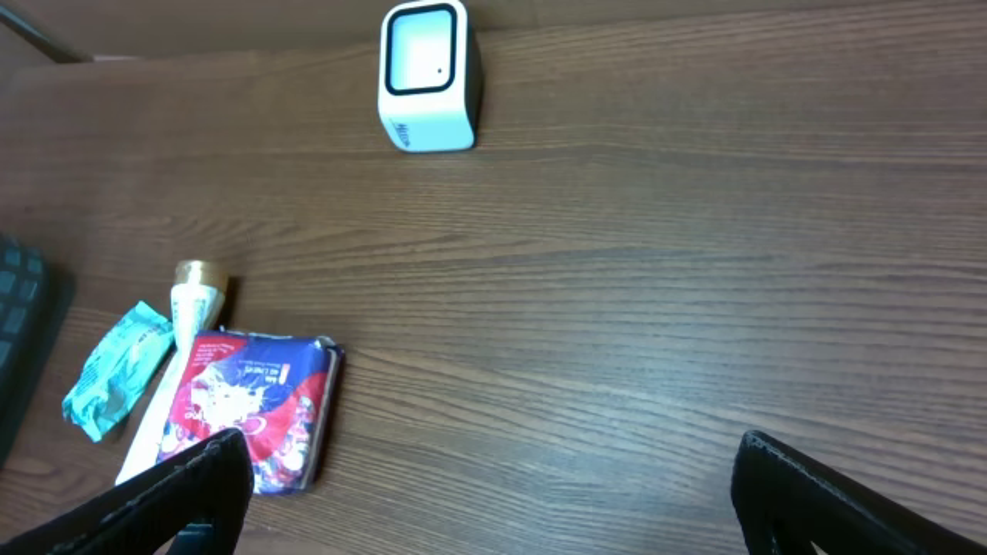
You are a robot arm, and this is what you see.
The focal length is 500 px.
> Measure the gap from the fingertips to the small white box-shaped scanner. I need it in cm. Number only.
42.8
